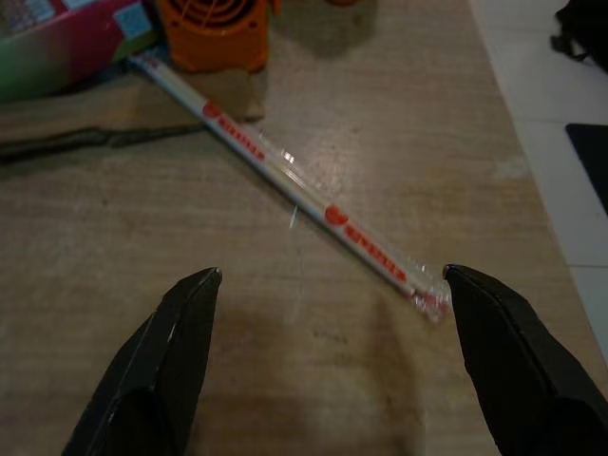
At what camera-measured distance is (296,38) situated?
0.224m

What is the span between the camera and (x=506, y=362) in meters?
0.076

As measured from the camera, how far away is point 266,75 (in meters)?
0.205

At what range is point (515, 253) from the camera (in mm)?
165

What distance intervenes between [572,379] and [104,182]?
165 mm

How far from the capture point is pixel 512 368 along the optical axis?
0.243ft

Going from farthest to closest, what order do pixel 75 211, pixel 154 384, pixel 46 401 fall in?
pixel 75 211 > pixel 46 401 > pixel 154 384

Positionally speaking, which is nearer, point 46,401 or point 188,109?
point 46,401

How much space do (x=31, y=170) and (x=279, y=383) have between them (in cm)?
13.3

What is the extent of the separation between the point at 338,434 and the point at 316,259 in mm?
61

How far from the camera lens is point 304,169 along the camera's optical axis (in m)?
0.173

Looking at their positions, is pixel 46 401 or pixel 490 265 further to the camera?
pixel 490 265

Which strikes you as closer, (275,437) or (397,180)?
(275,437)

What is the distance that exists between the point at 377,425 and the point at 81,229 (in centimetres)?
13.0

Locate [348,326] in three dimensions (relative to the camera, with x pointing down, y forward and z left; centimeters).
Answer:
(3.8, 14.2, -1.6)

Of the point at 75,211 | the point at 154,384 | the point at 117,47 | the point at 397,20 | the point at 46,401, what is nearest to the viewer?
the point at 154,384

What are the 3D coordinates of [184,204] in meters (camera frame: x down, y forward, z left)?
(-0.007, 0.159, 0.049)

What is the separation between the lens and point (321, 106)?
0.646 feet

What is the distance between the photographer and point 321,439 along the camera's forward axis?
124mm

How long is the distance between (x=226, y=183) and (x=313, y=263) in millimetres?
51

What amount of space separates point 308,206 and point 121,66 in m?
0.123

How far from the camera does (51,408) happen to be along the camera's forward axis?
0.120m

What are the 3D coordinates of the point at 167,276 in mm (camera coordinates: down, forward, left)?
(20, 144, 51)
